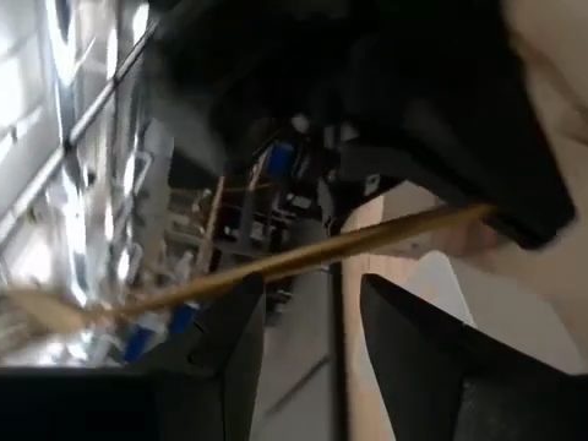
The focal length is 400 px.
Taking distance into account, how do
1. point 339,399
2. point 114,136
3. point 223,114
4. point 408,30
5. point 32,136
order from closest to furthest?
point 408,30 < point 223,114 < point 339,399 < point 32,136 < point 114,136

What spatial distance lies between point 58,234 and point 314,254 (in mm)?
4821

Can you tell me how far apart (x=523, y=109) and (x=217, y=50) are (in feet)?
0.315

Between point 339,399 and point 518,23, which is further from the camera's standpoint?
point 339,399

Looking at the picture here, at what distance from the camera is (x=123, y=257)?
4.774 metres

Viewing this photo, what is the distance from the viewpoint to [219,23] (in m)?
0.126

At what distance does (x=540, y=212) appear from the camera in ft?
0.370

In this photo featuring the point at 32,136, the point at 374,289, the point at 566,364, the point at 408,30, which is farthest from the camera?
the point at 32,136

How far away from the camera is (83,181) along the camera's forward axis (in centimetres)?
431.6

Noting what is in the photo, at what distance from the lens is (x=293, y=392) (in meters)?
3.230

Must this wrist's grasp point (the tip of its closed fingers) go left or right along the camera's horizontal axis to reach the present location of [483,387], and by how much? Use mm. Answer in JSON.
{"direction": "right", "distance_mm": 19}

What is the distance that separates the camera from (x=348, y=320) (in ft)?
1.859

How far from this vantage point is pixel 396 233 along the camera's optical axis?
0.394 feet

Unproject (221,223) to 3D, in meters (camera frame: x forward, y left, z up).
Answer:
(3.761, 0.695, -0.030)

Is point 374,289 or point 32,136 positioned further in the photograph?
point 32,136

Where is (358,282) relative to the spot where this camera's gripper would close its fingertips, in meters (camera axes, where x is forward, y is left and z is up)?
(0.462, -0.084, -0.069)

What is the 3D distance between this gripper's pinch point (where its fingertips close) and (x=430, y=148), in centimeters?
6.3

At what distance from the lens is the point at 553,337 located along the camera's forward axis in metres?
0.228

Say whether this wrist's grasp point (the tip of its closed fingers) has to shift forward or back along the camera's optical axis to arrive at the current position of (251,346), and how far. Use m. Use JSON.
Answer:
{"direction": "back", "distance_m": 0.031}

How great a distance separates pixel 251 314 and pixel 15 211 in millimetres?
4090

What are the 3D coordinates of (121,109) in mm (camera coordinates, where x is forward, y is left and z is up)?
(4574, 2011, 1293)

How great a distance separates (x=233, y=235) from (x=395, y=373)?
3.763 m

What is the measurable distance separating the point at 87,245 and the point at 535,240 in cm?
507.6

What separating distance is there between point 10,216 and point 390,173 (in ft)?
13.212

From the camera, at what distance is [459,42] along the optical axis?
0.394ft

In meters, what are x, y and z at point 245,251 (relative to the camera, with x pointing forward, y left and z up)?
(3.779, 0.464, -0.298)

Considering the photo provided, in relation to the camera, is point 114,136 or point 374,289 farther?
point 114,136
